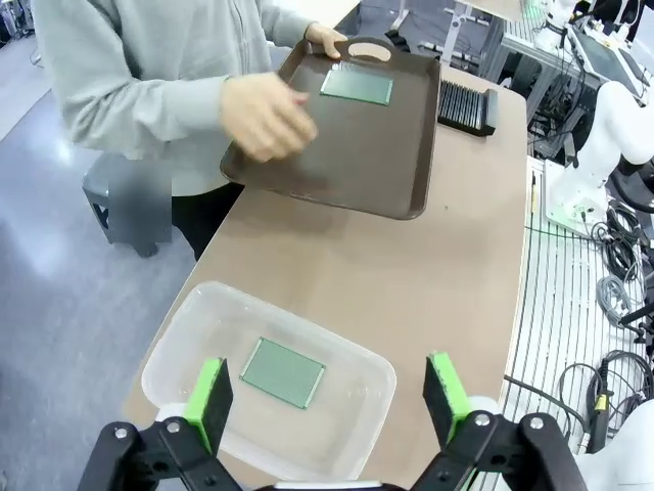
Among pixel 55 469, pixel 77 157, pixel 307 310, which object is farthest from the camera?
pixel 77 157

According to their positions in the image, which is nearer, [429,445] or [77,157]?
[429,445]

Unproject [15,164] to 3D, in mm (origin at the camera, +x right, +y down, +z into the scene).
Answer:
(-2242, -611, 1900)

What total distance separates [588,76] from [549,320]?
60.06 inches

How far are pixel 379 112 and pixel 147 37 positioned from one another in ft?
1.28

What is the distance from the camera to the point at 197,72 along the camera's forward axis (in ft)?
1.77

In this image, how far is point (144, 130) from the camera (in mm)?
464

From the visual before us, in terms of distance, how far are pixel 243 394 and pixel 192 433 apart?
1.620 ft

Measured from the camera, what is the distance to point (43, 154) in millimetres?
1934

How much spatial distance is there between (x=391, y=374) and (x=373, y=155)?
0.31 meters

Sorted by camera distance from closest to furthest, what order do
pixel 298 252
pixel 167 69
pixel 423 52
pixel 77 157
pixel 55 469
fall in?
pixel 167 69 < pixel 298 252 < pixel 55 469 < pixel 77 157 < pixel 423 52

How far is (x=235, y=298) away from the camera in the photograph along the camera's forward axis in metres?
0.53

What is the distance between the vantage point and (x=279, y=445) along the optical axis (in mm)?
510

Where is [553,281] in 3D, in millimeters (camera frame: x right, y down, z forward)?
(584, 84, 831)

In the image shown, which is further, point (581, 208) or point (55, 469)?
point (55, 469)

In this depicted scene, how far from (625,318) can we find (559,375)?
244 millimetres

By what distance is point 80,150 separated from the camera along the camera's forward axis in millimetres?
1949

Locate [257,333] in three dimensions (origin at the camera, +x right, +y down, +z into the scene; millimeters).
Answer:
(-119, 141, 597)

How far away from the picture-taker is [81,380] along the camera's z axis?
1310mm

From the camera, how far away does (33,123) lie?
2101 millimetres

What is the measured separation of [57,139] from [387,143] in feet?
8.35

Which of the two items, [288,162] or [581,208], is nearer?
[288,162]

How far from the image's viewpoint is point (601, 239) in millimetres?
877
